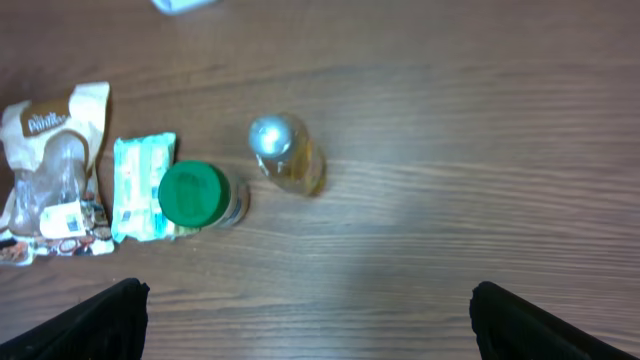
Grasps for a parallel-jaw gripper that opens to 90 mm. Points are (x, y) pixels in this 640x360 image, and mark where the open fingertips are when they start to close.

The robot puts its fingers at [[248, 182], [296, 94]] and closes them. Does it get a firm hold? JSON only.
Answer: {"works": true}

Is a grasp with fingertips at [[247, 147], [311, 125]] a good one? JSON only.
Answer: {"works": true}

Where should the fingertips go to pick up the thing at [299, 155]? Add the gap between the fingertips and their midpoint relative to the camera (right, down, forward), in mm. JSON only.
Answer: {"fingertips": [[258, 174], [310, 116]], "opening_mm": 59, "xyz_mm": [-25, -25, 248]}

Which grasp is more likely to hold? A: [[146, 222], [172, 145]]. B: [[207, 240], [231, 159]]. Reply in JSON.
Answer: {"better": "B", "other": "misses"}

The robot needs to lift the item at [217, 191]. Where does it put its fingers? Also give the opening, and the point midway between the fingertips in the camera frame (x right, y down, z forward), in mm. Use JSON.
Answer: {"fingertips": [[194, 236], [212, 156]], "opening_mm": 86, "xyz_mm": [-119, 18, 340]}

